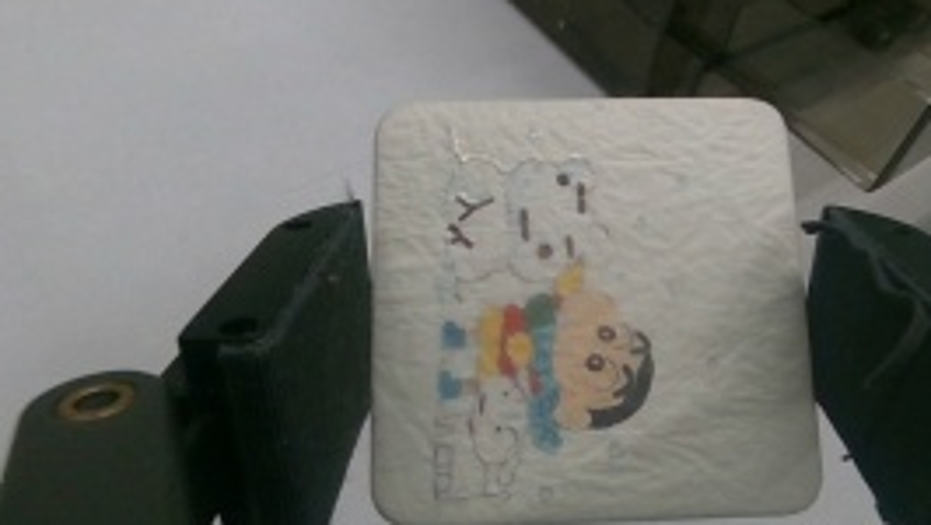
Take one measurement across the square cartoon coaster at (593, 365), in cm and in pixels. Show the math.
Physical span ≈ 5.2 cm
Edge pixels: (583, 103), (598, 519)
Span in pixels = √((598 − 583)² + (519 − 103)²) = 416 px
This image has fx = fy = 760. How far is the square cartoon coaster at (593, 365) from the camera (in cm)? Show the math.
Depth = focal length × physical span / span in pixels = 760 × 5.2 / 416 = 9.5 cm
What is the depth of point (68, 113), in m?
0.221
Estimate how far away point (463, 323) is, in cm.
9.2
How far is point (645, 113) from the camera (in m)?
0.098
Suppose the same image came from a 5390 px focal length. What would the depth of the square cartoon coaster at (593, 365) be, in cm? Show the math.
Depth = focal length × physical span / span in pixels = 5390 × 5.2 / 416 = 67.4 cm
